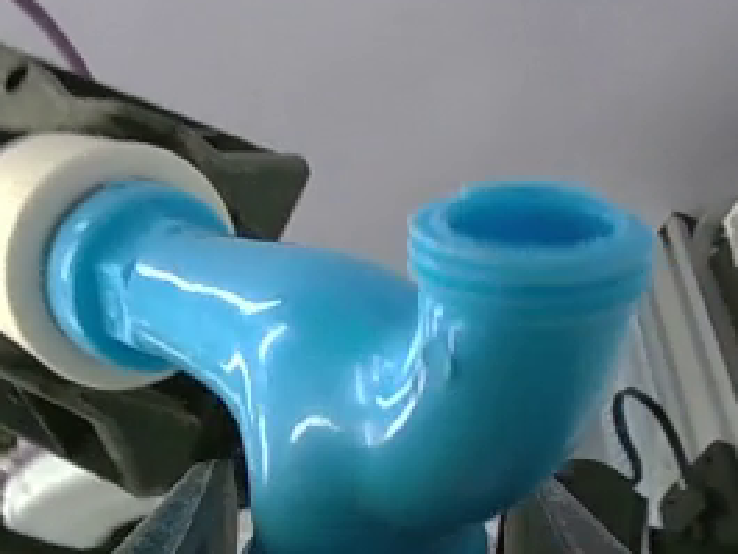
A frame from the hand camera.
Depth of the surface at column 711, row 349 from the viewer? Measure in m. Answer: 0.698 m
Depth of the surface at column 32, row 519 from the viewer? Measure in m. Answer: 0.559 m
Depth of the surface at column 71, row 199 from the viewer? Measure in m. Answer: 0.169 m
